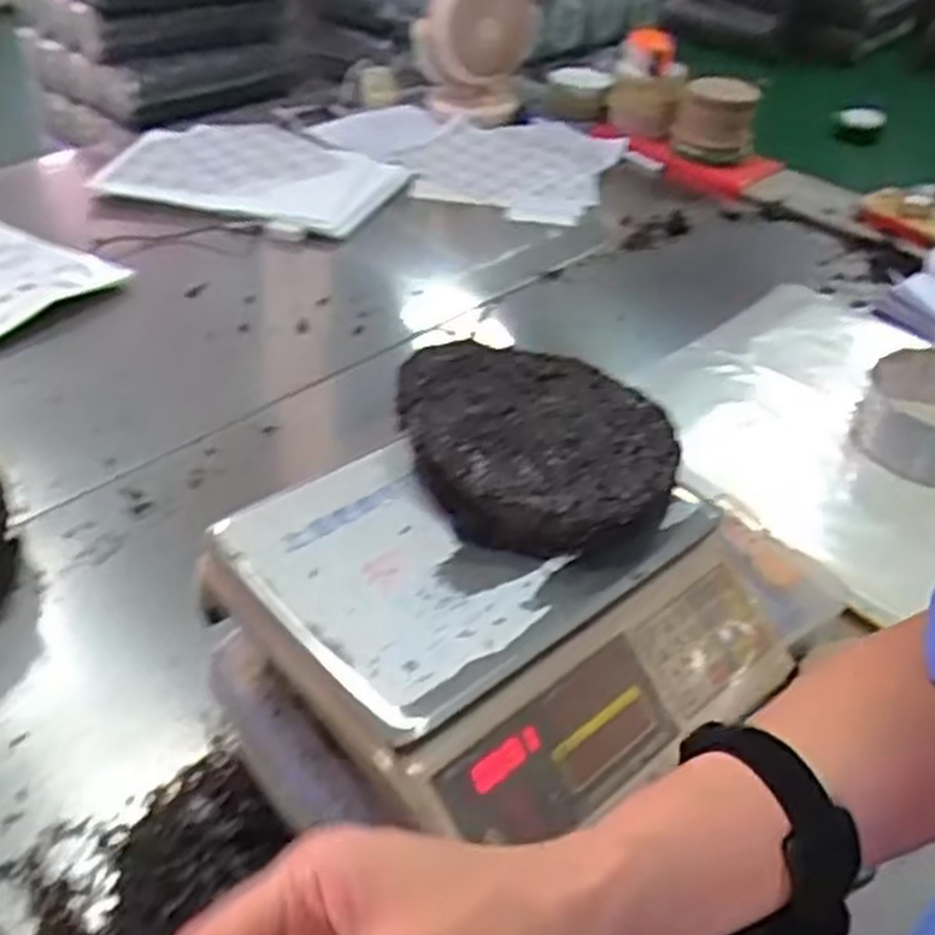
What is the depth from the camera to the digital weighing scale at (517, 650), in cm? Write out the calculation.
Edge pixels: (198, 570), (840, 610)
Physical size across the line of sight ≈ 48.2 cm
Size in the image = √((840 − 198)² + (610 − 570)²) = 643 px
Focal length ≈ 930 px
Depth = focal length × physical size / size in the image = 930 × 48.2 / 643 = 69.7 cm
